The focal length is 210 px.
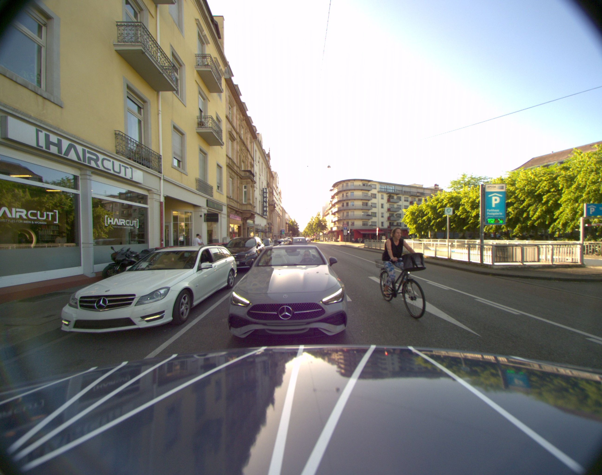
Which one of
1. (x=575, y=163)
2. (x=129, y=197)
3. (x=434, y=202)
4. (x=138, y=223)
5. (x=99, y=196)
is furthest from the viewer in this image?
(x=434, y=202)

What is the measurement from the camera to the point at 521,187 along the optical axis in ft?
63.3

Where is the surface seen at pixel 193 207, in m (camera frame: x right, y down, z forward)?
(-7.35, -2.19, 14.25)

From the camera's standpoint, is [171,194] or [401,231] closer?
[171,194]

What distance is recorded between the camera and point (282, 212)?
79.9m

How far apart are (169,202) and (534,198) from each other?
2801 centimetres

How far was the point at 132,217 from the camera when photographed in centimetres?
1118

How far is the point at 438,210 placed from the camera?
29.3 metres

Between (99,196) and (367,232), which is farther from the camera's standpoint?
(367,232)

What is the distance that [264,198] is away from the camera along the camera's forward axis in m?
36.1

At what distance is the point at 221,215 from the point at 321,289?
16.6 meters

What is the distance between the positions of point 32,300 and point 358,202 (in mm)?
61683

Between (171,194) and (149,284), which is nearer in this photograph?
(149,284)

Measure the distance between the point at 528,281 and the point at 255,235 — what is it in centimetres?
2746

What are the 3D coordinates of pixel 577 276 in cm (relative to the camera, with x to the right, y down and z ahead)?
(1037, 138, 798)

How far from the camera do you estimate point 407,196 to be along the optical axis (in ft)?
227

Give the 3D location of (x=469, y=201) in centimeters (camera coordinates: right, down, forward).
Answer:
(1907, -436, 2413)

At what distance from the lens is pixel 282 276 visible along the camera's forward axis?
3.94m

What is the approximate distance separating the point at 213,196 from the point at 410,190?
227ft

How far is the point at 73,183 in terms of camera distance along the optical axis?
6.57m

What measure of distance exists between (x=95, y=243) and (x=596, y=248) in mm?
47175

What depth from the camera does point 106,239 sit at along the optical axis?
11.1 metres

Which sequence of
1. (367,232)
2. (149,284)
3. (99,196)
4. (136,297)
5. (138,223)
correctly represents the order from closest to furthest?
(136,297), (149,284), (99,196), (138,223), (367,232)
